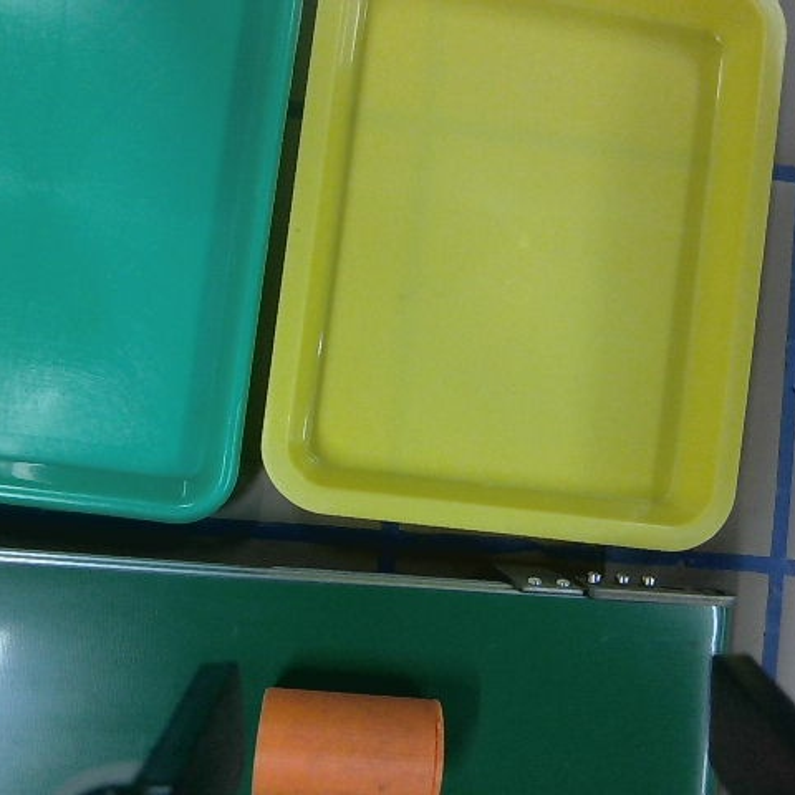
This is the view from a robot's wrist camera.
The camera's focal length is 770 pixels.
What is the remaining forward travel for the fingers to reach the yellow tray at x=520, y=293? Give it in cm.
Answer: 29.8 centimeters
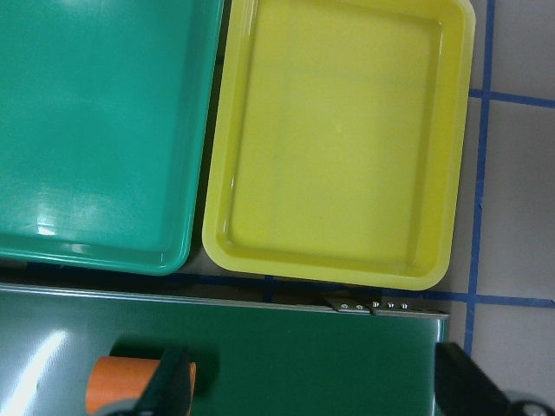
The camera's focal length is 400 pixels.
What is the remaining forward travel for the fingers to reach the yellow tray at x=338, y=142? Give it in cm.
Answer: 30.0 centimeters
